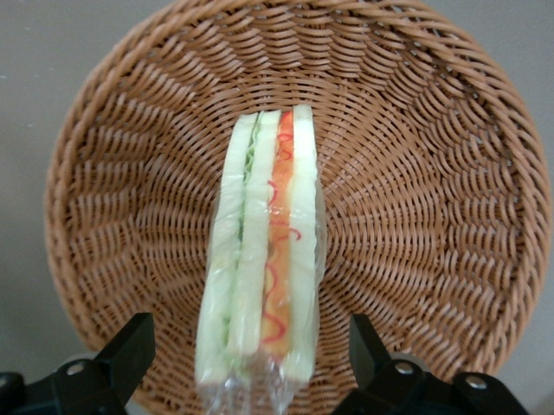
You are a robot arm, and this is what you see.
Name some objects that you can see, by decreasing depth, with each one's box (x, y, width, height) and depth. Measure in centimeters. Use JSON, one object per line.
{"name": "brown wicker basket", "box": [46, 0, 505, 414], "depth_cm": 22.0}
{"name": "wrapped sandwich", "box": [195, 105, 130, 291], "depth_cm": 13.6}

